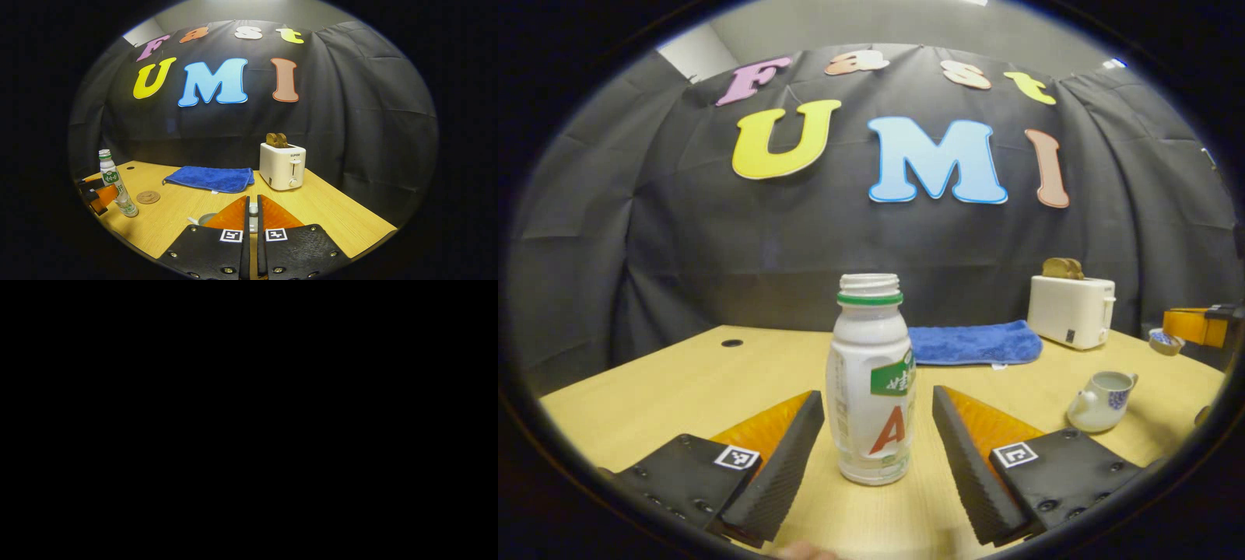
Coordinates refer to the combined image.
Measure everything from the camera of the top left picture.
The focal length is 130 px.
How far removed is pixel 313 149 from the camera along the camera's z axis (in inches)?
25.76

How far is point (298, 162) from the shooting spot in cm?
38.0

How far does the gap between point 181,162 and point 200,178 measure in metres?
0.27

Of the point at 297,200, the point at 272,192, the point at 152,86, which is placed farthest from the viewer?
the point at 152,86

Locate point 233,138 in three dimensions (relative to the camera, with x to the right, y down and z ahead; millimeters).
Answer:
(-83, -29, 625)

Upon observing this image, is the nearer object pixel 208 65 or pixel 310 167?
pixel 208 65

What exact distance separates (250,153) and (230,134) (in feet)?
0.50

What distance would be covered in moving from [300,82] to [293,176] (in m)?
0.60

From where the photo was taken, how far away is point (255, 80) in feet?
1.92

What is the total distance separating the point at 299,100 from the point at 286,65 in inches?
10.46

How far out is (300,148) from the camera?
0.41m

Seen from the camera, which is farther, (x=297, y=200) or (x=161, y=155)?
(x=161, y=155)

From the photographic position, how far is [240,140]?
0.63 metres

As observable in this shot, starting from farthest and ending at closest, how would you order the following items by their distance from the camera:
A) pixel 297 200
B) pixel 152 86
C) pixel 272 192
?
1. pixel 152 86
2. pixel 272 192
3. pixel 297 200

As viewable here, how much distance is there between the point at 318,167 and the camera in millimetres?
631

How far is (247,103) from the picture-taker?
599 mm

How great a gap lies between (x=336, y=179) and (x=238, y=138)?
1.958 feet

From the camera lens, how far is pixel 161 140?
0.58 m

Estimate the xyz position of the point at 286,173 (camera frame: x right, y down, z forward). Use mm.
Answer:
(127, 113, 395)

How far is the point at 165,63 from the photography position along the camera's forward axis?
18.90 inches

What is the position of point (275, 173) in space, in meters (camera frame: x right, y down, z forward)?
(0.089, 0.116, 0.406)

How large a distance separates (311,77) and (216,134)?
0.70 m
